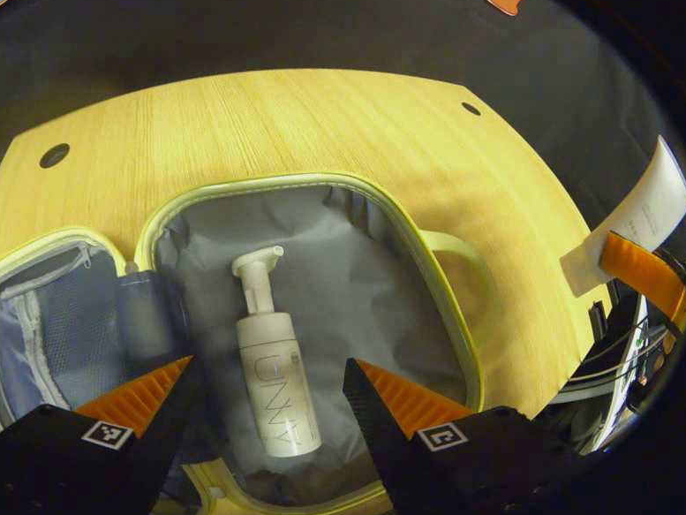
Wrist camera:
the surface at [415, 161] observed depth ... 40 centimeters
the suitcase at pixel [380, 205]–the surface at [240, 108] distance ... 30 centimeters
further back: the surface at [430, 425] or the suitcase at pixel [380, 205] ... the suitcase at pixel [380, 205]
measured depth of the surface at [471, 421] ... 8 centimeters
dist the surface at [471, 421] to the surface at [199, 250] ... 25 centimeters
